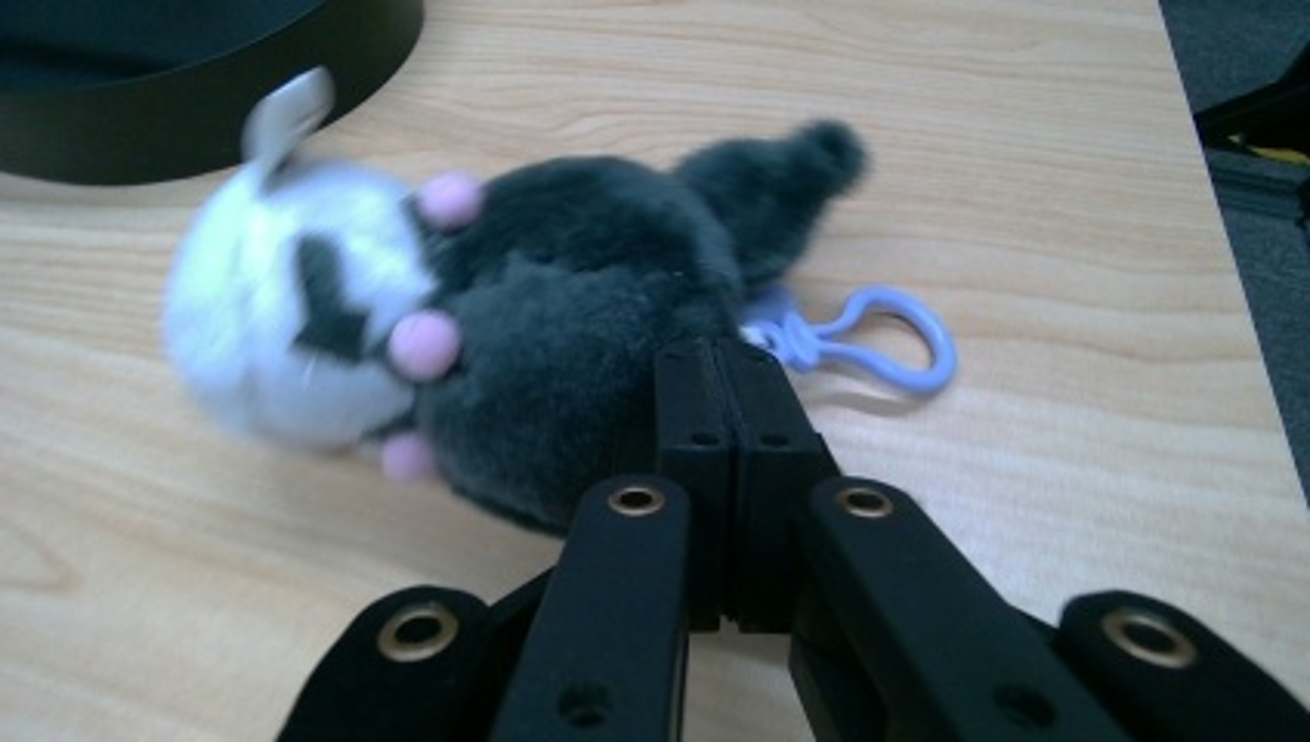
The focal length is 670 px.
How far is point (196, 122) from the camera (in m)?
0.18
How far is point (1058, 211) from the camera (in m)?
0.17
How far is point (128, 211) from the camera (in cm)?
18.6
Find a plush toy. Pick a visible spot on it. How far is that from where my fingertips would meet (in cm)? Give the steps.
Where the fingertips would meet: pixel (706, 422), depth ≈ 11.2 cm
Plush toy: pixel (443, 319), depth ≈ 11.4 cm
Forward = object depth - fingertip depth = 11.4 - 11.2 = 0.2 cm
Right of the fingertips ≈ -4.5 cm
Down from the fingertips ≈ -1.7 cm
Distance = sqrt(forward^2 + right^2 + down^2) = sqrt(0.2^2 + (-4.5)^2 + (-1.7)^2) = 4.8 cm
